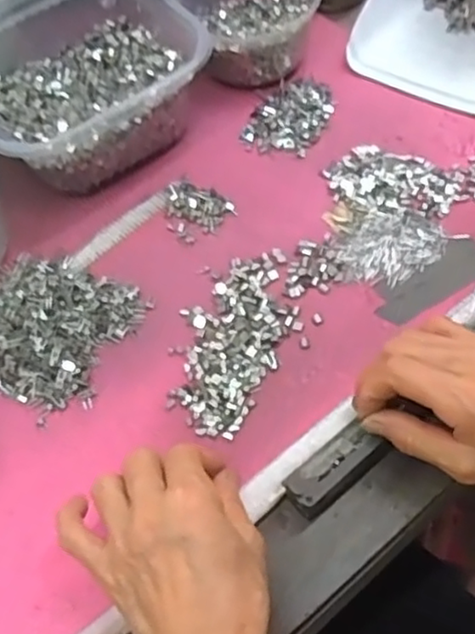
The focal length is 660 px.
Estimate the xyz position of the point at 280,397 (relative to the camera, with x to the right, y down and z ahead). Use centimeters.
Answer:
(2.7, 5.1, 41.4)

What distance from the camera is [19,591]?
0.368 metres

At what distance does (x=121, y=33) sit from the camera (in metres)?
0.565

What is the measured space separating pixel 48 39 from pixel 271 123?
204mm

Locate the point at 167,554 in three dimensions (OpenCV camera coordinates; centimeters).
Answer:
(-3.2, 11.0, 30.0)

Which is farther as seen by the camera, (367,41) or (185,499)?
(367,41)

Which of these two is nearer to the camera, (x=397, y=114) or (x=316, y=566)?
(x=316, y=566)

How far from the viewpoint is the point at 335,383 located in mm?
414

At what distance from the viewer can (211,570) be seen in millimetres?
290

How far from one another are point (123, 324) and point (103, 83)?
0.714 feet

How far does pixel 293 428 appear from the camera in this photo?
15.84 inches

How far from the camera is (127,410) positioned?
16.60 inches

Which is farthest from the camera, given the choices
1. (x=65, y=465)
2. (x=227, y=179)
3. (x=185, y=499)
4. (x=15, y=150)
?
(x=227, y=179)

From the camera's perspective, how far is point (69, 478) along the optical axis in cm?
40.1

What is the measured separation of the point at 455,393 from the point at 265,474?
12.7cm

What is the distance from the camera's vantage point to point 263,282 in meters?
0.456

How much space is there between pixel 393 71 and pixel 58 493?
1.359 feet

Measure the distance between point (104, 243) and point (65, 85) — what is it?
15.7 cm

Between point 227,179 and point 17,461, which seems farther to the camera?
point 227,179

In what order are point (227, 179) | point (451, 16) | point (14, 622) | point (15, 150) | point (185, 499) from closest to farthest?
point (185, 499)
point (14, 622)
point (15, 150)
point (227, 179)
point (451, 16)

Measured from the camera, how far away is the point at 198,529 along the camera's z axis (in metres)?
0.302

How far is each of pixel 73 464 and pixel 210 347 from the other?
113mm

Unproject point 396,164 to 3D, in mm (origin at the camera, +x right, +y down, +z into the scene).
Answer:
(117, -111, 493)
